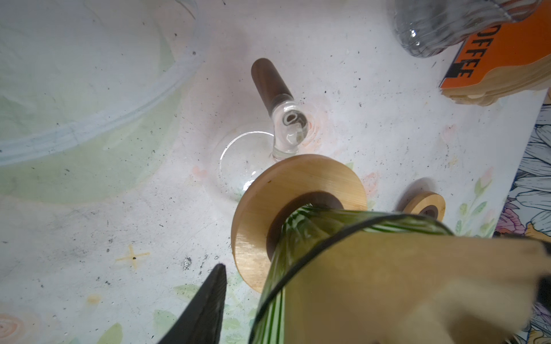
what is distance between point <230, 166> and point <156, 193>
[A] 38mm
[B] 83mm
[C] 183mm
B
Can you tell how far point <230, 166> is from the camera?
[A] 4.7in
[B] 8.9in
B
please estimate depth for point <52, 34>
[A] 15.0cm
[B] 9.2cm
A
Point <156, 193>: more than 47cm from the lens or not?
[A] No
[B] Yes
A
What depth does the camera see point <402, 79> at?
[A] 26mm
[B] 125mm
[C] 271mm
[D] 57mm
C
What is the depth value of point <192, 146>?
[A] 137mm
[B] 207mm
B
